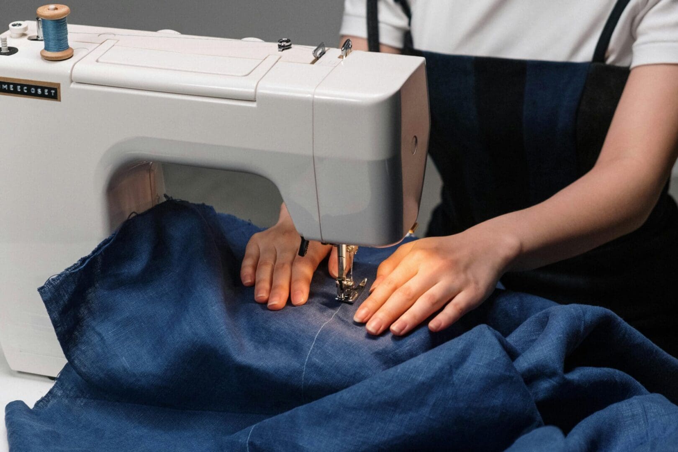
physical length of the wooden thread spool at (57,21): 50 millimeters
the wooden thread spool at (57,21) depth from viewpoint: 1058 millimeters
